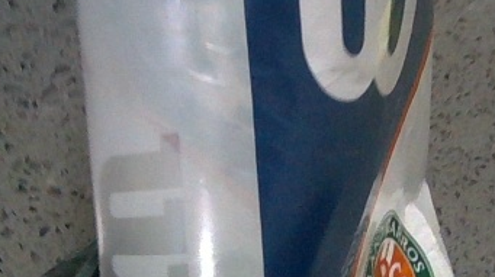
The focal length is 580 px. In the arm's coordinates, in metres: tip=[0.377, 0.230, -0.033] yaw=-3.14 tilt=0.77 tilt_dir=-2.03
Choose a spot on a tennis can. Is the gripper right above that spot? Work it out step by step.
Tennis can: pixel (275, 132)
Spot straight below the gripper: (247, 236)
Error right in the image ≈ -0.022 m, after correcting for the viewing angle (in raw pixels, the point is right of the landing spot)
Error up in the image ≈ 0.017 m
Image right, in the arm's axes = (cos(yaw), sin(yaw)) = (cos(-3.14), sin(-3.14)) = (-1.000, -0.002)
Image up, in the arm's axes = (-sin(yaw), cos(yaw)) = (0.002, -1.000)
Move = error right × image right + error up × image up = -0.022 × (-1.000, -0.002) + 0.017 × (0.002, -1.000) = (0.022, -0.017) m
Goal = tip + move = (0.377, 0.230) + (0.022, -0.017) = (0.399, 0.213) m
Length of the move = √(0.022² + (-0.017)²) = 0.028 m
Lined up (within 0.02 m)? 0.028 ≥ 0.02, so no
